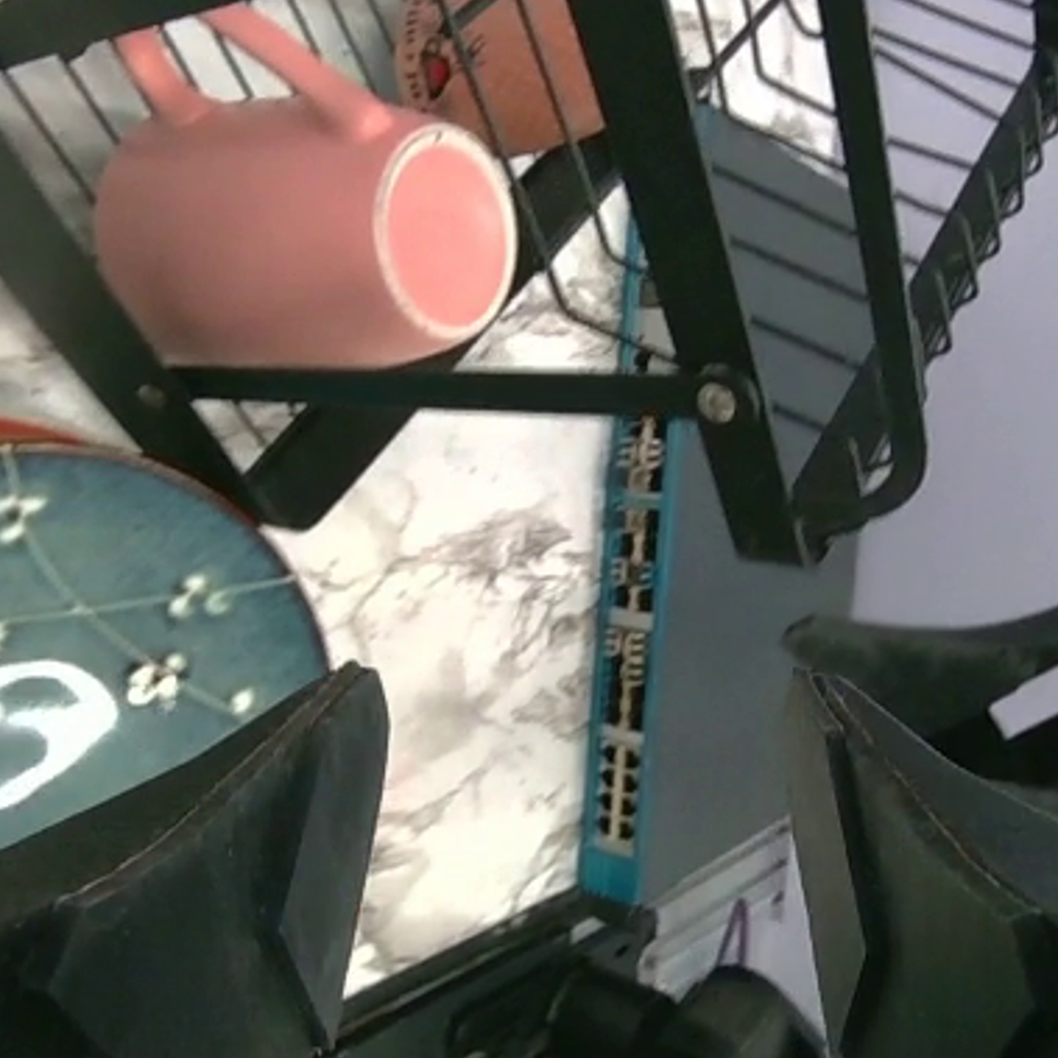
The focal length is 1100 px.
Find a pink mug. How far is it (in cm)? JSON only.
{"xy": [328, 224], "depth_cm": 28.4}
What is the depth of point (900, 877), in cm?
9.1
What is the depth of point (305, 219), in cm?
28.6
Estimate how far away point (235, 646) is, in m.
0.359
